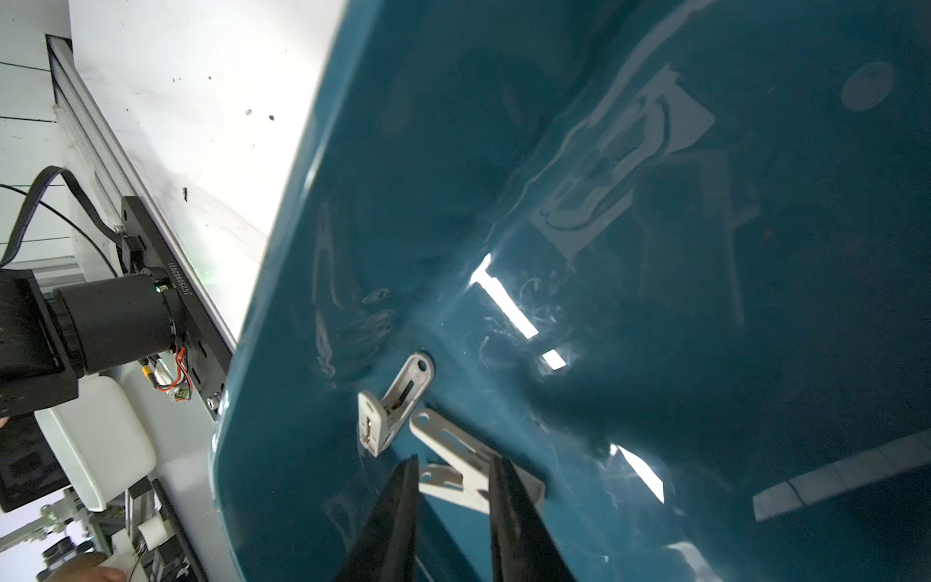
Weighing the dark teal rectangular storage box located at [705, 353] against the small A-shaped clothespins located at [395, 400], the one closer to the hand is the small A-shaped clothespins.
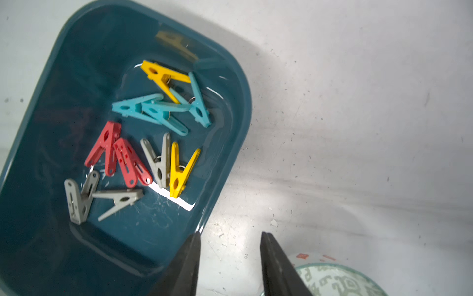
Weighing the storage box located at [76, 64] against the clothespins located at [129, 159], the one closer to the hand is the clothespins.
